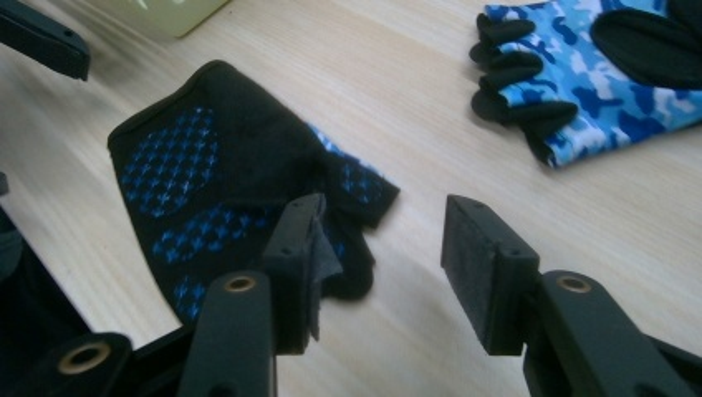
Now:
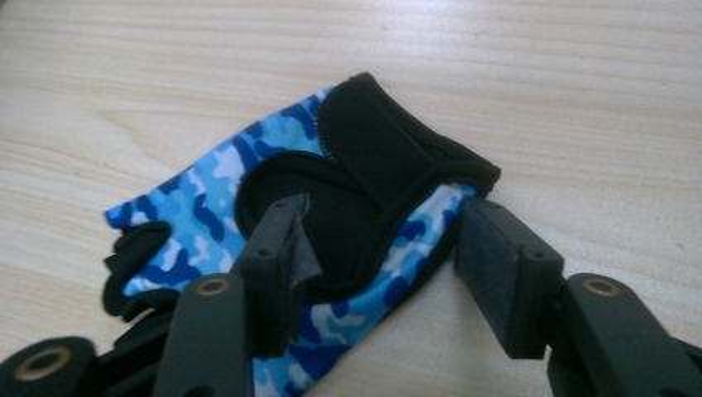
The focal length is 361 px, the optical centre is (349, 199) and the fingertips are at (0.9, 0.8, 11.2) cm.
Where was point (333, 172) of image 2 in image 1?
[673, 33]
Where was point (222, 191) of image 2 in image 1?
[582, 17]
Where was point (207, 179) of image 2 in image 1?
[567, 9]
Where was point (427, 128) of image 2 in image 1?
out of view
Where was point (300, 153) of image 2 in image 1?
[645, 13]
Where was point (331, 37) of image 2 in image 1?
out of view
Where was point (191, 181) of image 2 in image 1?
[553, 7]
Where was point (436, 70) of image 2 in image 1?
out of view
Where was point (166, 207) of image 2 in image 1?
[533, 15]
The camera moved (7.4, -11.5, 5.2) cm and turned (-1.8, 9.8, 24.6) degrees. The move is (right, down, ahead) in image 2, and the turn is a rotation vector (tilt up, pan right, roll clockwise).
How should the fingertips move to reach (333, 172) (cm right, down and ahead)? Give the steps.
Same point in image 1: (673, 33)
Lens distortion: small
With the camera's turn undone = (673, 33) rotated by (1.8, -9.8, -24.6) degrees = (495, -60)
Shift in y = -60 - 172 = -232 px
Pixels from centre = -60 - 199 = -259 px
Depth = (focal length * move down - pixels from centre * move ahead) / shift = (361 * (-11.5) - (-259) * 5.2) / (-232) = (-4151.5 - (-1346.8)) / (-232) = -2804.7 / (-232) = 12.1 cm
Right of the camera = (x - centre x) * depth / focal length = (333 - 349) * 12.1 / 361 = -0.5 cm
Down from the camera = (y - centre y) * depth / focal length = (172 - 199) * 12.1 / 361 = -0.9 cm
Offset = (right, down, depth) - fingertips = (-0.5, -0.9, 12.1) - (0.9, 0.8, 11.2) = (-1.4, -1.7, 0.9) cm
Is that point where the fingertips would close? maybe
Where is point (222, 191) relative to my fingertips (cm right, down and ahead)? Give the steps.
Same point in image 1: (582, 17)
Lens distortion: small
With the camera's turn undone = (582, 17) rotated by (1.8, -9.8, -24.6) degrees = (417, -48)
Shift in y = -48 - 191 = -239 px
Pixels from centre = -48 - 199 = -247 px
Depth = (focal length * move down - pixels from centre * move ahead) / shift = (361 * (-11.5) - (-247) * 5.2) / (-239) = (-4151.5 - (-1284.4)) / (-239) = -2867.1 / (-239) = 12.0 cm
Right of the camera = (x - centre x) * depth / focal length = (222 - 349) * 12.0 / 361 = -4.2 cm
Down from the camera = (y - centre y) * depth / focal length = (191 - 199) * 12.0 / 361 = -0.3 cm
Offset = (right, down, depth) - fingertips = (-4.2, -0.3, 12.0) - (0.9, 0.8, 11.2) = (-5.1, -1.1, 0.8) cm
Is that point where the fingertips would close? no
